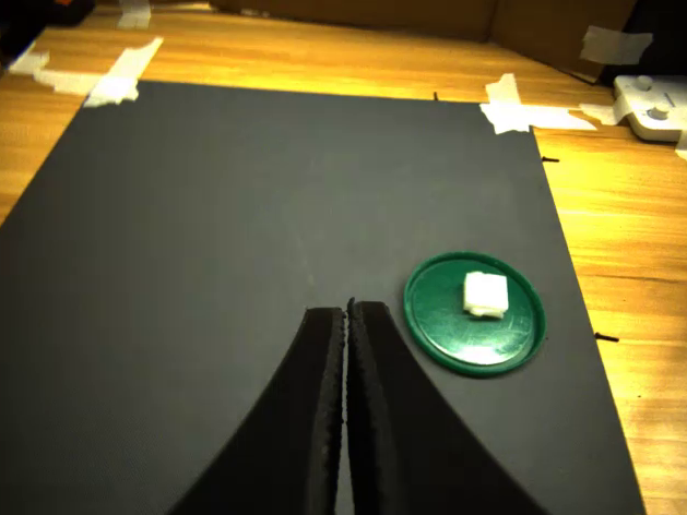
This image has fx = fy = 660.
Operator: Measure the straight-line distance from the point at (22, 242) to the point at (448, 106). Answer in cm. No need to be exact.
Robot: Estimated: 27 cm.
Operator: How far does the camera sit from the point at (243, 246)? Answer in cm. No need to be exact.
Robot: Somewhere near 37 cm.
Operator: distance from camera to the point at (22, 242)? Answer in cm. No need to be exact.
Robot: Its depth is about 36 cm.
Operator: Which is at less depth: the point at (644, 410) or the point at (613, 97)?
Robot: Closer: the point at (644, 410)
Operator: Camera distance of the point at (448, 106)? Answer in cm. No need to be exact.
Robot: Around 44 cm.
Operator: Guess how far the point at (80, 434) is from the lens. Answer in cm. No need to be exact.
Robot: Somewhere near 30 cm.
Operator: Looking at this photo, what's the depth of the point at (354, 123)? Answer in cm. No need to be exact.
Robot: Depth: 43 cm.
